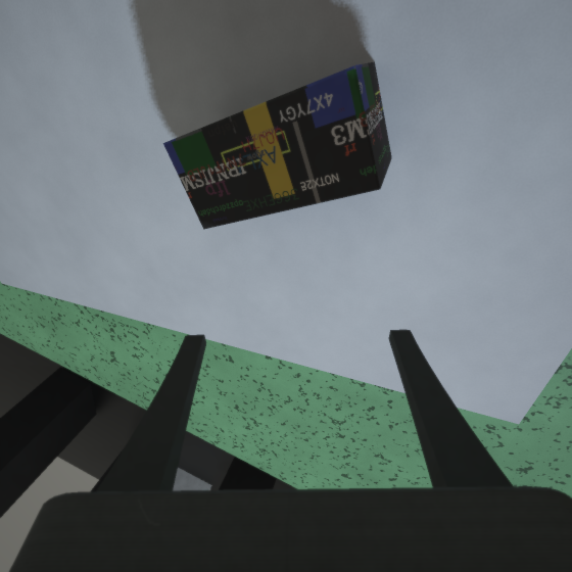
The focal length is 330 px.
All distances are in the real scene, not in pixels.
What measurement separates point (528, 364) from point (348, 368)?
0.108 m

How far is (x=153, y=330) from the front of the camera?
304 millimetres

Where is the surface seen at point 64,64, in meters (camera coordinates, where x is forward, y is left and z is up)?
(0.190, 0.125, 0.125)

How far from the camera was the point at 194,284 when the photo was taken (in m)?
0.252

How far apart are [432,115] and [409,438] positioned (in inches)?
9.15

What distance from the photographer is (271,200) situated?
139 mm

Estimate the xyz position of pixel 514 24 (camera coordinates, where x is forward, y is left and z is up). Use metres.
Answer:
(0.121, -0.082, 0.095)

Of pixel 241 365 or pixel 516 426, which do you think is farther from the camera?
pixel 241 365

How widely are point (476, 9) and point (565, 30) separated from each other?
0.102 feet

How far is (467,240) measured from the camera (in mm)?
168

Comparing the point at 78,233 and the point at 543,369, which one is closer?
the point at 543,369

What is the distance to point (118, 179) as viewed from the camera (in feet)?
0.726

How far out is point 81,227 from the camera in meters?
0.260

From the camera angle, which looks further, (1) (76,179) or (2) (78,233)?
(2) (78,233)

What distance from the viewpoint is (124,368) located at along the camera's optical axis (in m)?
0.362

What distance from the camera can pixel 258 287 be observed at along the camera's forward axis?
0.760 ft

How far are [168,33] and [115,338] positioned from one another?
0.270 metres
